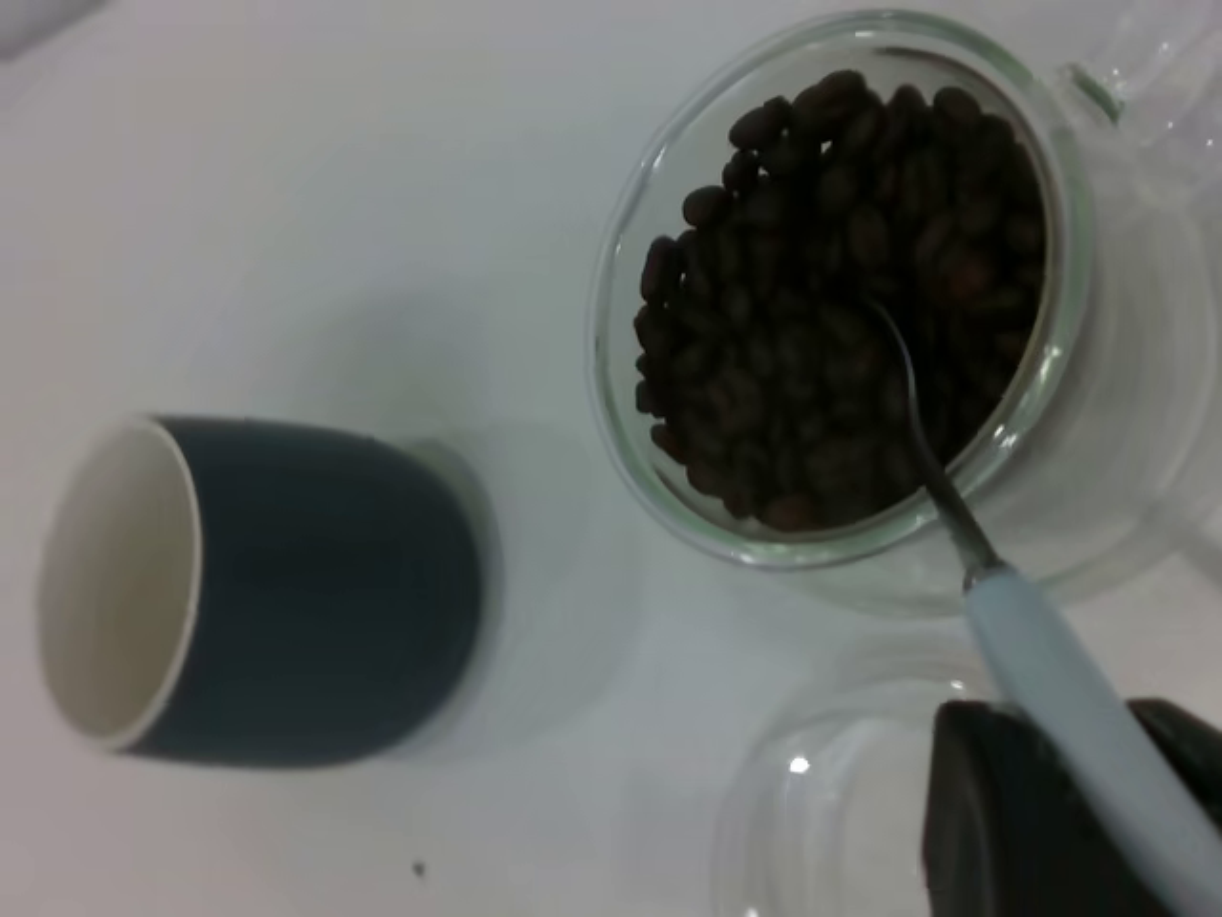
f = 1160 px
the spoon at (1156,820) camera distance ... 0.113 m
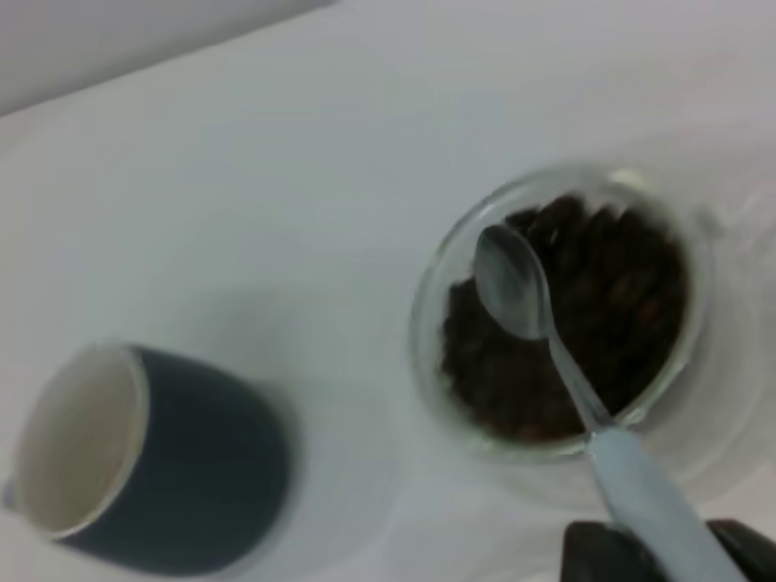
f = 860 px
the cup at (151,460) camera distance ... 0.319 m
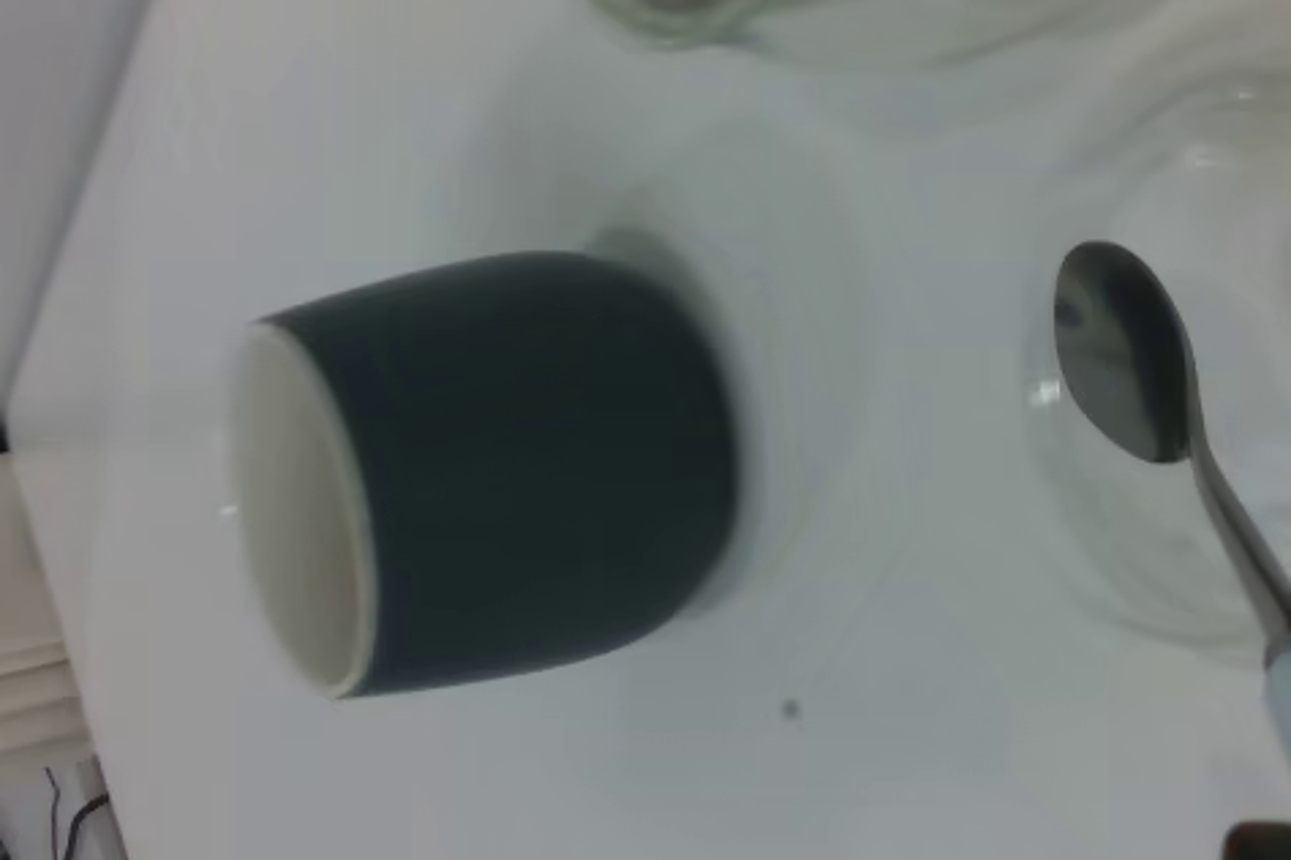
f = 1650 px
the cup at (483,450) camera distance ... 0.323 m
